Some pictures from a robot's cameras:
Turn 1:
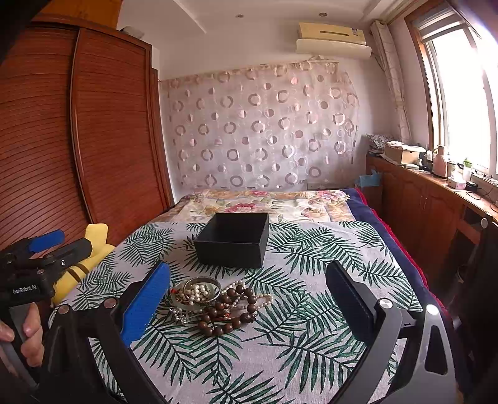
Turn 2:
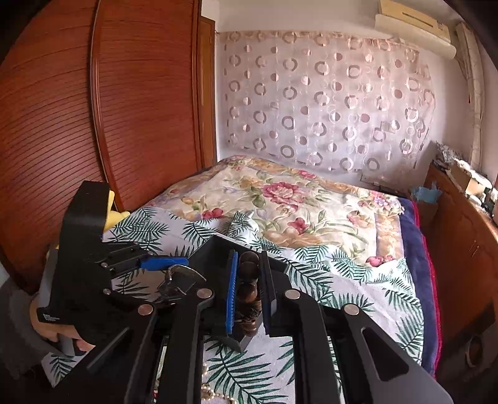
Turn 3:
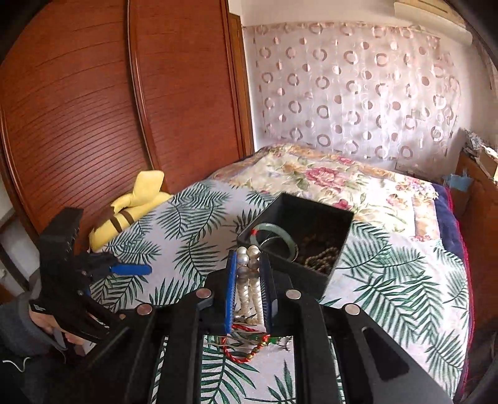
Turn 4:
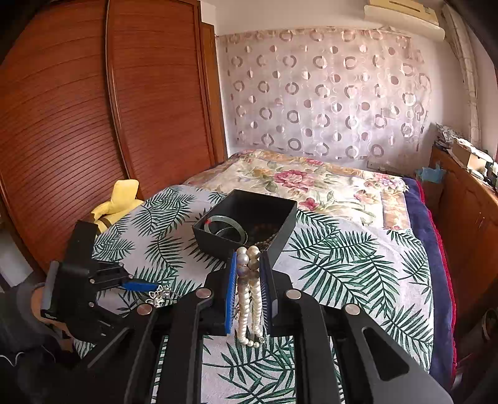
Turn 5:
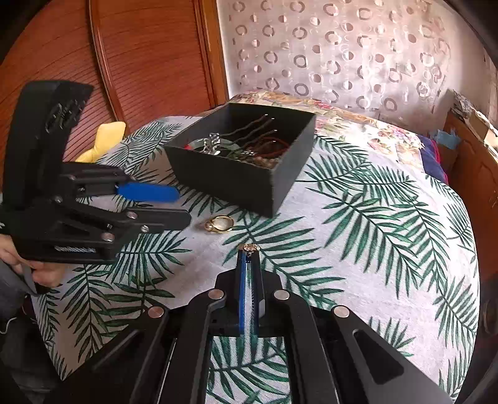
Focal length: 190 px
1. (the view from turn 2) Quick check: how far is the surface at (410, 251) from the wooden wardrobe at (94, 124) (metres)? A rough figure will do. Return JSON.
{"value_m": 1.6}
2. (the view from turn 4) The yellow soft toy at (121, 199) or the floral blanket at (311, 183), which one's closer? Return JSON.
{"value": "yellow soft toy"}
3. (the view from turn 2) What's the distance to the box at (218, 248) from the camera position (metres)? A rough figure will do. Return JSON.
{"value_m": 0.3}
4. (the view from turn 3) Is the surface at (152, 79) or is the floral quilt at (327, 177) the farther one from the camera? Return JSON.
{"value": "floral quilt at (327, 177)"}
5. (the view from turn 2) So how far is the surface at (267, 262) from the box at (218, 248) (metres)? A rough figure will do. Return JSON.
{"value_m": 0.2}
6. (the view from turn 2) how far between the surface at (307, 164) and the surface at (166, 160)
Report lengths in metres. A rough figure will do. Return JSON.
{"value_m": 1.4}
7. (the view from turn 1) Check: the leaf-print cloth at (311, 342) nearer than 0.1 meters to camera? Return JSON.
{"value": false}
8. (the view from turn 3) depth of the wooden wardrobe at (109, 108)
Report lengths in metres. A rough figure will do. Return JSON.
{"value_m": 0.6}
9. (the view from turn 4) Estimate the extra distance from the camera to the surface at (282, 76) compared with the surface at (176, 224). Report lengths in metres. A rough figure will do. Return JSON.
{"value_m": 1.3}
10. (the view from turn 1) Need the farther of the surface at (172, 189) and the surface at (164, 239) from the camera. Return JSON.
{"value": "surface at (172, 189)"}
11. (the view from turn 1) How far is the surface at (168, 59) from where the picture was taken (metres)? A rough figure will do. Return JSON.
{"value_m": 1.8}
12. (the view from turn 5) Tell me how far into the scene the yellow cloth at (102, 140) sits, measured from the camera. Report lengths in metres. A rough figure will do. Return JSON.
{"value_m": 0.5}
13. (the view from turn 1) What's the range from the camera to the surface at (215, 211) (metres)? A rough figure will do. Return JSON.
{"value_m": 1.3}
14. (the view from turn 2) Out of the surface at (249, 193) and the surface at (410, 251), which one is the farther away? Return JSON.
{"value": "surface at (249, 193)"}
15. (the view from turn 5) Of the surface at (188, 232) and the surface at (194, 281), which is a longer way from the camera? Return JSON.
{"value": "surface at (188, 232)"}
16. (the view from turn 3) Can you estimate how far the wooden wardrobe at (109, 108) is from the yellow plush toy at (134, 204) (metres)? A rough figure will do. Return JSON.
{"value_m": 0.5}
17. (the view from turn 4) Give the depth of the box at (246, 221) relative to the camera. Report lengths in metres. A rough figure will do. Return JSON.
{"value_m": 0.4}
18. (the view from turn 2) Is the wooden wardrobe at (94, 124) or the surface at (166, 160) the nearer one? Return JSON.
{"value": "wooden wardrobe at (94, 124)"}
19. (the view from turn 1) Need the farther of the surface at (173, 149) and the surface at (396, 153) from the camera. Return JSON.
{"value": "surface at (173, 149)"}
